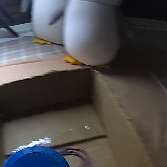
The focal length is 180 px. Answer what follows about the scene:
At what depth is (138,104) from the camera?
1.082 feet

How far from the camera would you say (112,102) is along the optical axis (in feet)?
0.816

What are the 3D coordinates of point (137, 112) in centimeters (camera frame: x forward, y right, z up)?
(31.3, 10.0, -4.8)

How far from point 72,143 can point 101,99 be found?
0.081 metres

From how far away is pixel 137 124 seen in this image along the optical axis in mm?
292

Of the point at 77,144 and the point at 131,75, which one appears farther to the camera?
the point at 131,75

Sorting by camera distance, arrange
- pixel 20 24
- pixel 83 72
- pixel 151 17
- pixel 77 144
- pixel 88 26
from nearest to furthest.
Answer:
pixel 77 144 → pixel 83 72 → pixel 88 26 → pixel 20 24 → pixel 151 17

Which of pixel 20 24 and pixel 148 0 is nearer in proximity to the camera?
pixel 20 24

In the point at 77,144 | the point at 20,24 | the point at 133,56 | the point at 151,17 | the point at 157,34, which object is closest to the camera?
the point at 77,144

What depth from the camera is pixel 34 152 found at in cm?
10.8

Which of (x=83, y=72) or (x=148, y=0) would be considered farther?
(x=148, y=0)

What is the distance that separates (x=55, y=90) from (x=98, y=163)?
5.28 inches

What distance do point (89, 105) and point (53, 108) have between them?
2.46 inches

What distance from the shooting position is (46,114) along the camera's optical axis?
0.931 feet

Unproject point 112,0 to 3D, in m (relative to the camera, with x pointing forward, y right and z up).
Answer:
(0.316, 0.063, 0.161)

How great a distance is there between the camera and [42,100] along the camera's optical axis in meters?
0.290

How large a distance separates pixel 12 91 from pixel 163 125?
10.54 inches

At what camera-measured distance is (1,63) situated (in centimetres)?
41.5

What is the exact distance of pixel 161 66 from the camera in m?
0.452

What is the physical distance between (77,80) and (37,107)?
83 millimetres

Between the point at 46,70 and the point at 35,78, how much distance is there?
12.7cm

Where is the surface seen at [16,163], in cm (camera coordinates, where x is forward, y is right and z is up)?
(10.1, -4.3, -5.1)

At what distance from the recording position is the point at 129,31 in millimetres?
364
